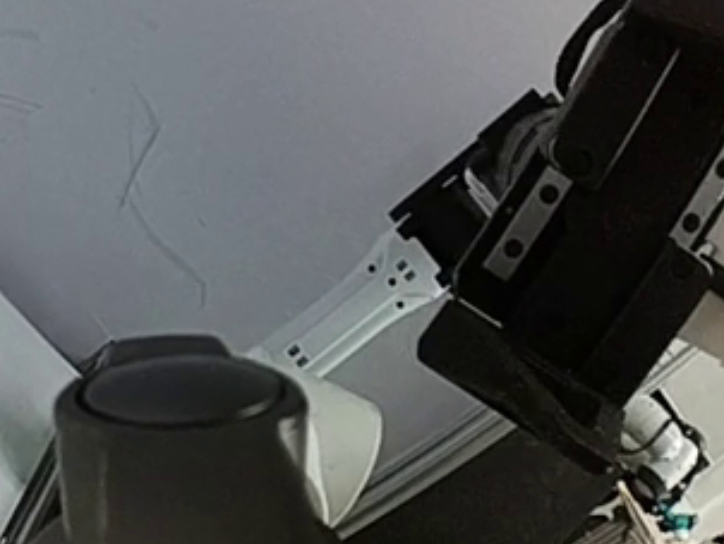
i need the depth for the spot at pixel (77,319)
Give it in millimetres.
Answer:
762mm, roughly.
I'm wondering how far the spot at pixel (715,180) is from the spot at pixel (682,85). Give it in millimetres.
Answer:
32mm or so.
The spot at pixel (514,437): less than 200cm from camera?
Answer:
yes
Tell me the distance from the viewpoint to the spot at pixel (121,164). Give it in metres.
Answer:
The depth is 0.713m.
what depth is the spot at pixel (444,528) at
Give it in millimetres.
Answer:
Close to 1491mm.
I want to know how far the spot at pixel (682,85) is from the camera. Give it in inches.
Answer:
That's 9.2in.
